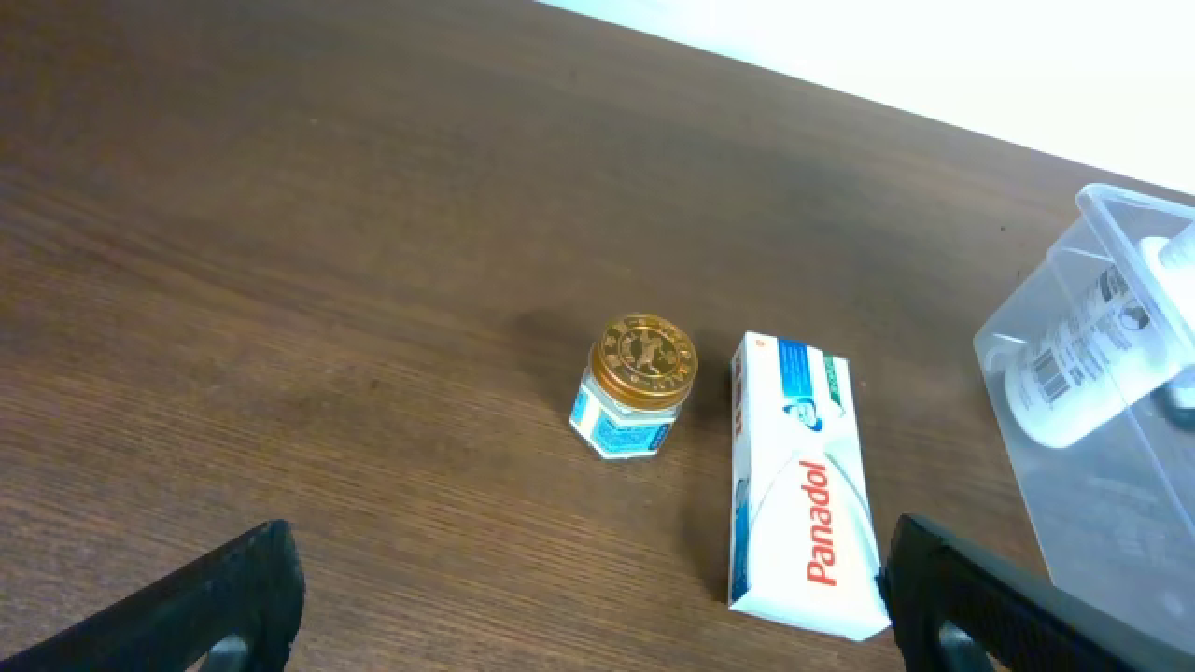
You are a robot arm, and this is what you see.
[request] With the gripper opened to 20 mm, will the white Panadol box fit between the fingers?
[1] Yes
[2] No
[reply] [2] No
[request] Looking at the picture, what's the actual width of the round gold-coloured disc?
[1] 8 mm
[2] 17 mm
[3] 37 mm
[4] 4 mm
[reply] [3] 37 mm
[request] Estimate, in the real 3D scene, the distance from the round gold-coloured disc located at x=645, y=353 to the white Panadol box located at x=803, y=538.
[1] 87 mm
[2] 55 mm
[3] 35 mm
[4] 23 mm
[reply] [1] 87 mm
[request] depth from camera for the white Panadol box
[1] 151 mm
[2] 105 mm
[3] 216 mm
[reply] [3] 216 mm
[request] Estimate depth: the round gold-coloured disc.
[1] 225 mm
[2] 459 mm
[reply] [1] 225 mm
